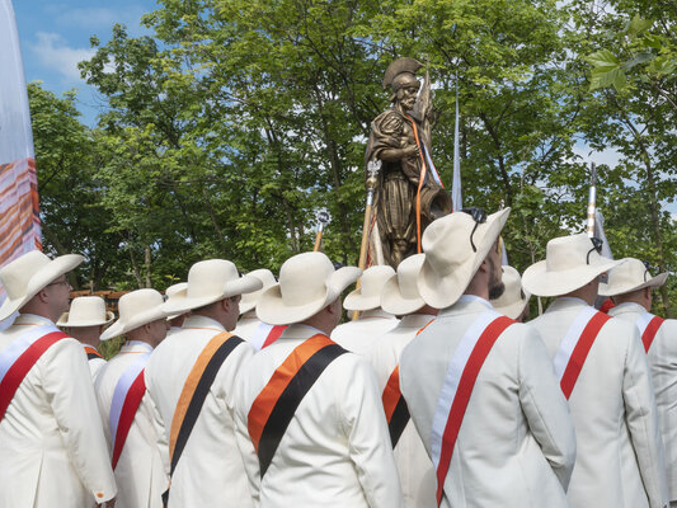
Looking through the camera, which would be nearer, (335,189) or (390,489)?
(390,489)

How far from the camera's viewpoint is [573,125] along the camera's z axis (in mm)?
19385

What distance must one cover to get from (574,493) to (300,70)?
18418 millimetres

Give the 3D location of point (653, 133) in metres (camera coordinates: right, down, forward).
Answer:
(8.38, -3.20, 20.20)

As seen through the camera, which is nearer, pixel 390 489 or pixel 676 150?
pixel 390 489

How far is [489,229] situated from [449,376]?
57cm

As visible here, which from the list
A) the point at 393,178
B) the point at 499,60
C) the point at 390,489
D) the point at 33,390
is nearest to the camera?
the point at 390,489

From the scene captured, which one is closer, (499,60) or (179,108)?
(499,60)

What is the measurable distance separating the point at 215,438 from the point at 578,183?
57.9 ft

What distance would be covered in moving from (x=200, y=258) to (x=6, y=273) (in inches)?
812

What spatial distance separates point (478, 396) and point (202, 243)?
22.0 m

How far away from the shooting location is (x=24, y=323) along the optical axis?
3911 millimetres

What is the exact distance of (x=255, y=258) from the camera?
23122mm

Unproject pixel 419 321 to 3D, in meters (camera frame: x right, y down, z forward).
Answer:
(0.43, 0.36, 4.04)

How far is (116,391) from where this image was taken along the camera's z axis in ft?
15.1

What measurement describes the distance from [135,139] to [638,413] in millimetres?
20052

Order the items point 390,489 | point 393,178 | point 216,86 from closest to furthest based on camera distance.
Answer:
point 390,489
point 393,178
point 216,86

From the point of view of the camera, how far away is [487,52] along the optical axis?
1769 centimetres

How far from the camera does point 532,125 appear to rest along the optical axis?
798 inches

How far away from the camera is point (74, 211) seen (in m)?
31.1

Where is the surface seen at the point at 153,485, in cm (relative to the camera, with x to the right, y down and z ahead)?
(-114, 143, 463)

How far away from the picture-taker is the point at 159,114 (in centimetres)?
2616

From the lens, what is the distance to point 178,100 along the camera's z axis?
2437 cm
